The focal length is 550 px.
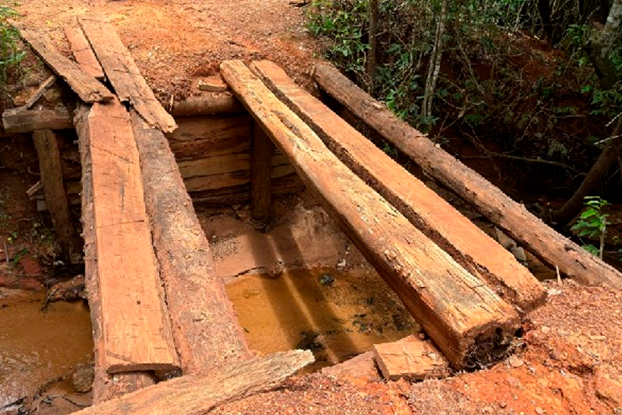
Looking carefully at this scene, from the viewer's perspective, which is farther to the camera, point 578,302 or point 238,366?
point 578,302

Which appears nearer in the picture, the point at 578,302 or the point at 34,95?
the point at 578,302

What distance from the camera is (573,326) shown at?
8.43 feet

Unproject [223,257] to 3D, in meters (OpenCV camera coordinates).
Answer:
(-1.01, 0.58, 6.33)

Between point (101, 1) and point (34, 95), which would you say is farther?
point (101, 1)

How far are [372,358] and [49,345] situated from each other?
360cm

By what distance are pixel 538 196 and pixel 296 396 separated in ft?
20.6

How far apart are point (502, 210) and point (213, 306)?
209 centimetres

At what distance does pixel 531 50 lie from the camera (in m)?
7.23

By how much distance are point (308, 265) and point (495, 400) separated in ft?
14.0

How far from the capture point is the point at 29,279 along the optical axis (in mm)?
5500

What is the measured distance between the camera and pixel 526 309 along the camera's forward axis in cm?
266

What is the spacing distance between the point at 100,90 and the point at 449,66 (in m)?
4.21

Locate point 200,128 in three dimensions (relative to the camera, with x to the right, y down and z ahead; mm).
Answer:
(-1193, -851, 5875)

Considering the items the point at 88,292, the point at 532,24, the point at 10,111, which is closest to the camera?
the point at 88,292

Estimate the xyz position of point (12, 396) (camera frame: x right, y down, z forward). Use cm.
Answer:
(-238, 151, 437)

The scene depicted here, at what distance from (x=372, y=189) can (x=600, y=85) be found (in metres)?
3.98

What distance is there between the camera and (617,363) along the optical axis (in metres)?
2.37

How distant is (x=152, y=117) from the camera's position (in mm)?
4406

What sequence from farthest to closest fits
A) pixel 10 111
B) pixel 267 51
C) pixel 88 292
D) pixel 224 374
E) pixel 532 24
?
pixel 532 24 > pixel 267 51 > pixel 10 111 > pixel 88 292 > pixel 224 374

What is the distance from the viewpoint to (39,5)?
6.58 m

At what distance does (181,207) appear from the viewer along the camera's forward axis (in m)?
3.21

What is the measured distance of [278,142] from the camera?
167 inches
